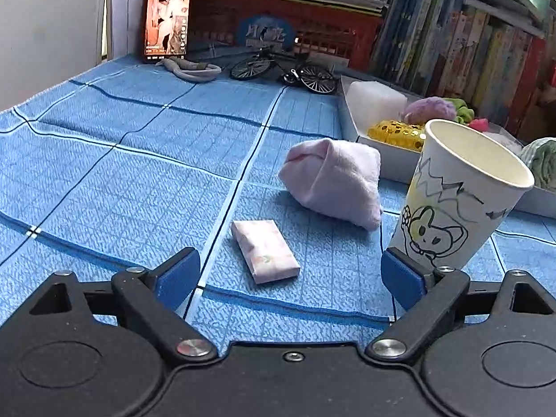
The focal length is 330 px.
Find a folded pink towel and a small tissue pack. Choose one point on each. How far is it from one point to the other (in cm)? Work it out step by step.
Folded pink towel: pixel (334, 185), depth ≈ 21.2 cm
Small tissue pack: pixel (266, 250), depth ≈ 18.0 cm
Offset in the image plane ≈ 5.4 cm
Depth offset = 21.2 - 18.0 = 3.2 cm
Total distance = √(offset in the image plane² + depth offset²) = √(5.4² + 3.2²) = 6.3 cm
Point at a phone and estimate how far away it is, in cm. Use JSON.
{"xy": [168, 16], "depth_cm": 47.4}
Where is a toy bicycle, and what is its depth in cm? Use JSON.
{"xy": [285, 69], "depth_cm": 50.8}
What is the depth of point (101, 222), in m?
0.18
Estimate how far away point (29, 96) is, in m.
0.27
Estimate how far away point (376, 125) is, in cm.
34.5
